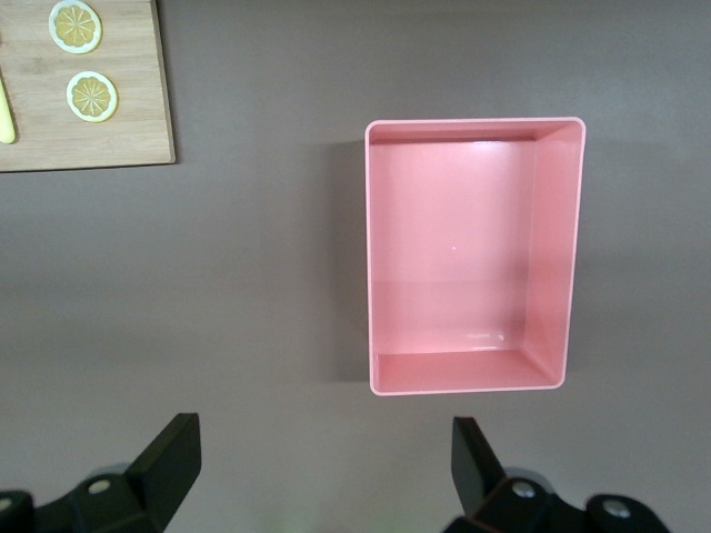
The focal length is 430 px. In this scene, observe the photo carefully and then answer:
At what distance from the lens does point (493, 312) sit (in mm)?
611

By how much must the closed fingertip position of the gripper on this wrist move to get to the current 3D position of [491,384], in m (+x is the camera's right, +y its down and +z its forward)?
(0.175, 0.084, 0.365)

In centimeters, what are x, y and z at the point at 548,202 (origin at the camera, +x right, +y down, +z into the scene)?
(24.2, -8.4, 54.5)

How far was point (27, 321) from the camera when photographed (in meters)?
0.593

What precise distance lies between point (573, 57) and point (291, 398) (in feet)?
1.961

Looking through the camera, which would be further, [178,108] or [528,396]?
[528,396]

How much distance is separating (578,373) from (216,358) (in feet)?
1.743

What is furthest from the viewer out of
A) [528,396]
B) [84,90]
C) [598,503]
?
[528,396]

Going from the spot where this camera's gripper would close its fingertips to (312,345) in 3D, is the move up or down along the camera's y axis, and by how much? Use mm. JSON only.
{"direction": "down", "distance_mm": 51}

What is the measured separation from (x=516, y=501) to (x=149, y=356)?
2.017 ft

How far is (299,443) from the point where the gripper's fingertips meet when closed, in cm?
53.0

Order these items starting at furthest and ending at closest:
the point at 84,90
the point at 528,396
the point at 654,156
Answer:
the point at 528,396 > the point at 654,156 > the point at 84,90

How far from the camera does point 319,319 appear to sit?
23.87 inches

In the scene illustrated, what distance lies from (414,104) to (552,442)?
0.541 metres

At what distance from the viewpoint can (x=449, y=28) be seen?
0.531 metres

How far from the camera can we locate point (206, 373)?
2.028 feet

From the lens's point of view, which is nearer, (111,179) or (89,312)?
(111,179)

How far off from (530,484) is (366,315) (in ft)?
1.650

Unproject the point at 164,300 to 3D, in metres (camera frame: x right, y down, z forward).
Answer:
(-0.268, 0.044, 0.594)

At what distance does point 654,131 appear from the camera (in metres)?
0.564

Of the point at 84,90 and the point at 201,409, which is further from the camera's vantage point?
the point at 201,409

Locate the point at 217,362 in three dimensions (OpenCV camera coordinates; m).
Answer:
(-0.202, 0.135, 0.615)

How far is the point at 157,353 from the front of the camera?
0.609 meters

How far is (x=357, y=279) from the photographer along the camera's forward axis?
0.596 m

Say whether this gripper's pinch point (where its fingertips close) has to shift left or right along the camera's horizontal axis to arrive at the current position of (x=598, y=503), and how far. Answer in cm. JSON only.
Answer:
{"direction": "right", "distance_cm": 6.6}

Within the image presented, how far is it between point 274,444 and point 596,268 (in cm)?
53.3

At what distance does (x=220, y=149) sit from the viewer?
55.4cm
